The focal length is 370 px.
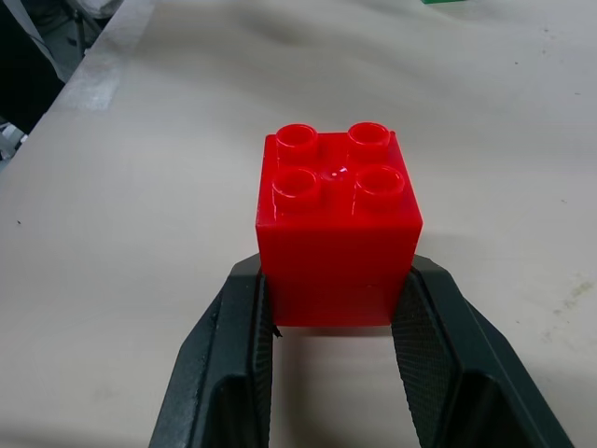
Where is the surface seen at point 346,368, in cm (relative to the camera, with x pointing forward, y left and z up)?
(9.7, -1.4, -3.8)

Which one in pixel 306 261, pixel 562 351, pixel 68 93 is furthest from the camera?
pixel 68 93

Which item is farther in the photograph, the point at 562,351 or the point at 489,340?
the point at 562,351

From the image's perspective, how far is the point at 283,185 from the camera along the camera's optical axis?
0.074 metres

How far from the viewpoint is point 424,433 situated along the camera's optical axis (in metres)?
0.071

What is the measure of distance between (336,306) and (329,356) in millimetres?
21

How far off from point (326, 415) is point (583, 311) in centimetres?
8.6

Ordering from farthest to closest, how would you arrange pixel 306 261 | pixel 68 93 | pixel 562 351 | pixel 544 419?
pixel 68 93
pixel 562 351
pixel 306 261
pixel 544 419

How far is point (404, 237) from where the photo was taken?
7.1cm

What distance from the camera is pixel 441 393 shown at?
6.2cm

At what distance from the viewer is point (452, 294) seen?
71 millimetres

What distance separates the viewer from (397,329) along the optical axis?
84mm

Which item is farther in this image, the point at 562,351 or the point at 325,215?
the point at 562,351

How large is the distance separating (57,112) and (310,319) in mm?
167

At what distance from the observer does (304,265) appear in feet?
0.252

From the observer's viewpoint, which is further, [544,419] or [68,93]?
[68,93]

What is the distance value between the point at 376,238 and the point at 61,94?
0.191m

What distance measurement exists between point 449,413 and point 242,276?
0.046 meters

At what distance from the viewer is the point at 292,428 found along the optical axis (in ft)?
0.296

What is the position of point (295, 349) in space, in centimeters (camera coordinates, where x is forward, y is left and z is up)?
(10.1, 0.0, -3.4)

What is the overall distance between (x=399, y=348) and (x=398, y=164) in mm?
41

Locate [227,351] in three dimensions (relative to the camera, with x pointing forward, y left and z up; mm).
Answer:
(62, 11, -22)

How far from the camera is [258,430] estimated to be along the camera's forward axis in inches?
2.57
